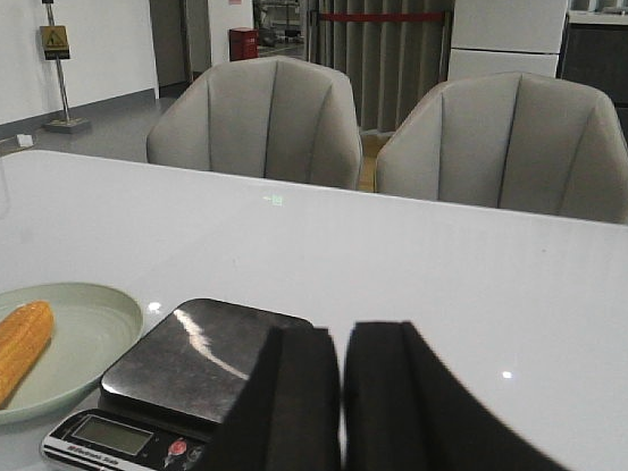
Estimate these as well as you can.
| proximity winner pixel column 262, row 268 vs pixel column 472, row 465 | Pixel column 472, row 465. |
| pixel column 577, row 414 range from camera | 461 mm. |
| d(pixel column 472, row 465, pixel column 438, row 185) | 1130 mm. |
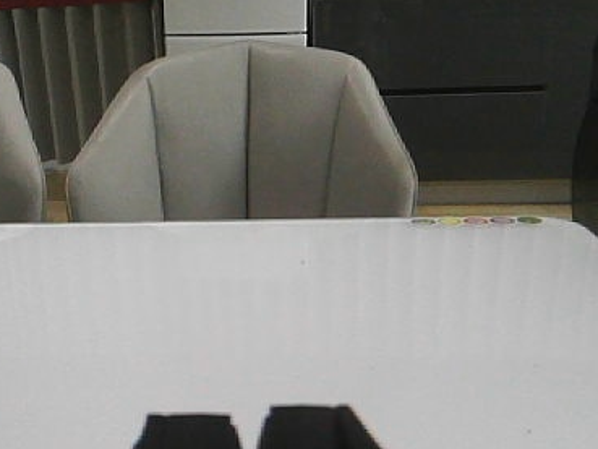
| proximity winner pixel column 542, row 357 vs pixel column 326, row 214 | Pixel column 542, row 357. |
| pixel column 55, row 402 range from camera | 517 mm. |
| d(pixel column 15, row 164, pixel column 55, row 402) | 635 mm. |
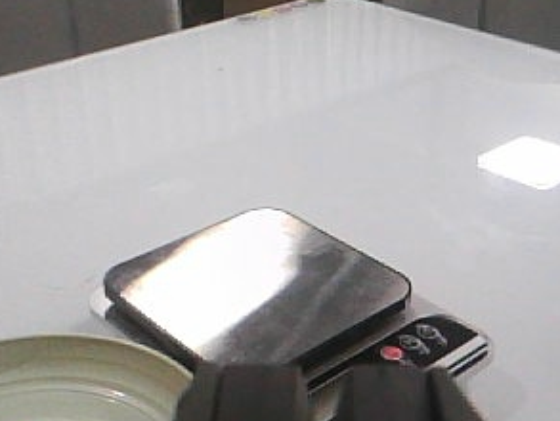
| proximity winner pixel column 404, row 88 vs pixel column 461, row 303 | Pixel column 461, row 303. |
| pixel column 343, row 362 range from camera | 494 mm. |
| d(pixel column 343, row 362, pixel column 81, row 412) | 138 mm. |
